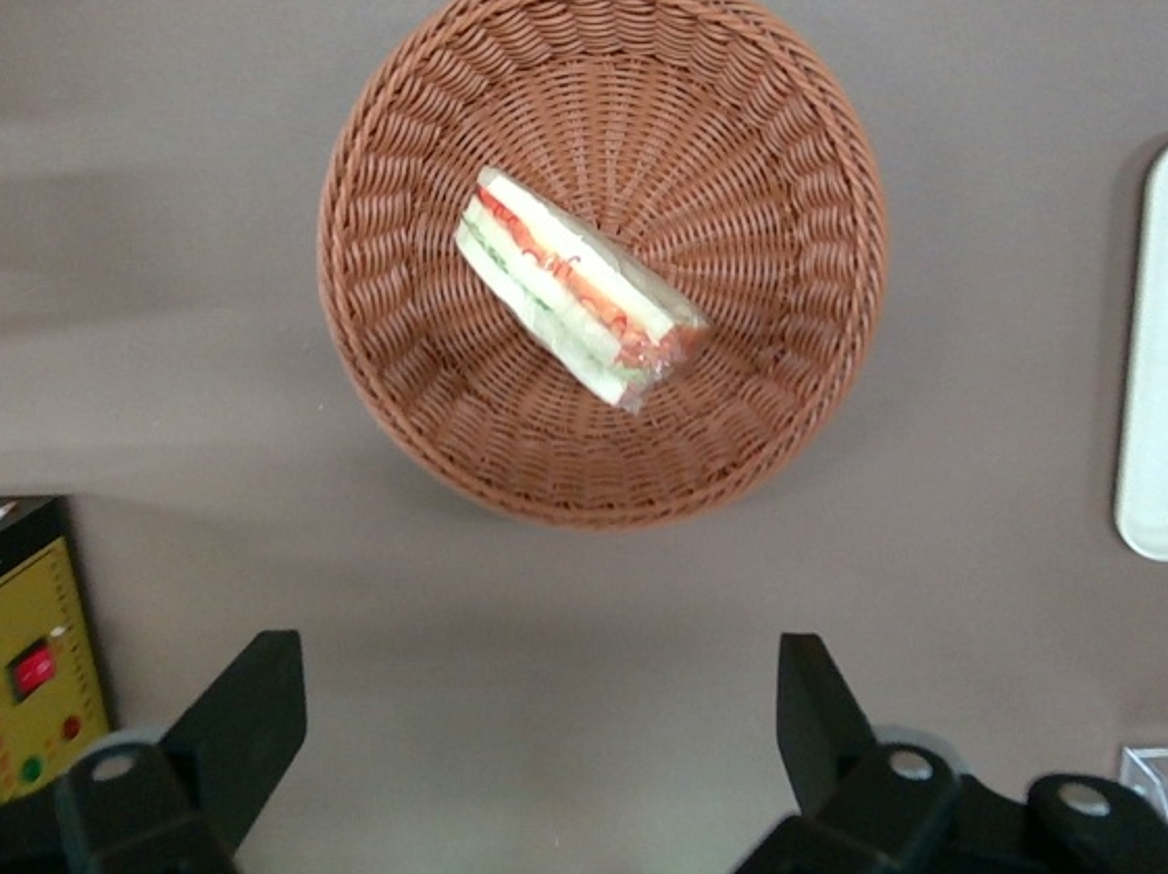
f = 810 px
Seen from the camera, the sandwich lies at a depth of 14.7 in.
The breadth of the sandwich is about 2.2 in.
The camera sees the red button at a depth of 18.3 in.
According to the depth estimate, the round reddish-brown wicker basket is 16.6 in from the camera.
